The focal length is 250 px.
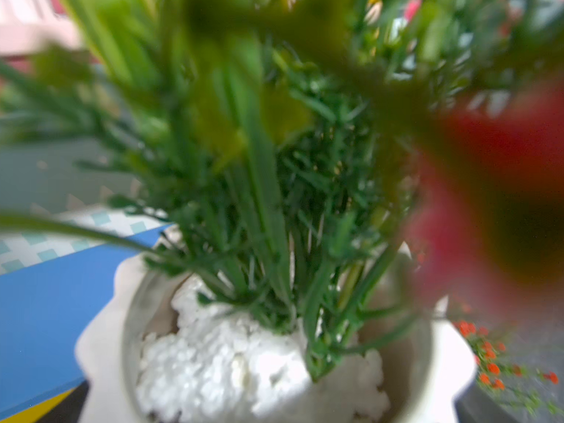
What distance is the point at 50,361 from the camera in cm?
24.9

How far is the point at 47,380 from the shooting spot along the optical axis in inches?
9.28

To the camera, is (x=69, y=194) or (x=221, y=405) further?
(x=69, y=194)

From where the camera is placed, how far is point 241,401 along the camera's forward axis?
0.068 m

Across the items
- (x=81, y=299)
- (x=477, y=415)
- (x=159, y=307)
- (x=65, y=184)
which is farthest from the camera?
(x=65, y=184)

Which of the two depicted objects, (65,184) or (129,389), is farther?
(65,184)

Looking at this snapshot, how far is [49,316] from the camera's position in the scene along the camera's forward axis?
288 millimetres

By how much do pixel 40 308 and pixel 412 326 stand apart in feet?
1.357

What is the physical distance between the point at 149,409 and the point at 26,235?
64.1 centimetres

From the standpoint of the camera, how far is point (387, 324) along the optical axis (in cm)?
7.8

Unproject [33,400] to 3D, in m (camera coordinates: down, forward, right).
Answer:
(0.164, 0.225, -0.232)

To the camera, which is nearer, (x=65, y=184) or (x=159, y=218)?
(x=159, y=218)

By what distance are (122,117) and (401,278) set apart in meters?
0.075

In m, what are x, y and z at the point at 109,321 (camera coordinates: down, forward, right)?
(0.028, 0.067, -0.048)

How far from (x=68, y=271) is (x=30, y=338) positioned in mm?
93

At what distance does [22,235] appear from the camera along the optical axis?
481 mm

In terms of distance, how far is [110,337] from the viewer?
64 millimetres

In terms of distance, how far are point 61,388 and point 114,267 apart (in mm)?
144

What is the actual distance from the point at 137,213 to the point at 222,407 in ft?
0.174

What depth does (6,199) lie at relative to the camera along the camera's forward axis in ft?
1.444

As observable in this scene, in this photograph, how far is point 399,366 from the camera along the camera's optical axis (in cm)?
7.3

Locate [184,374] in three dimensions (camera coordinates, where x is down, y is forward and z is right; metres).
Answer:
(0.042, 0.068, -0.027)

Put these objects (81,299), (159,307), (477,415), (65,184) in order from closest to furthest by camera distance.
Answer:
1. (477,415)
2. (159,307)
3. (81,299)
4. (65,184)
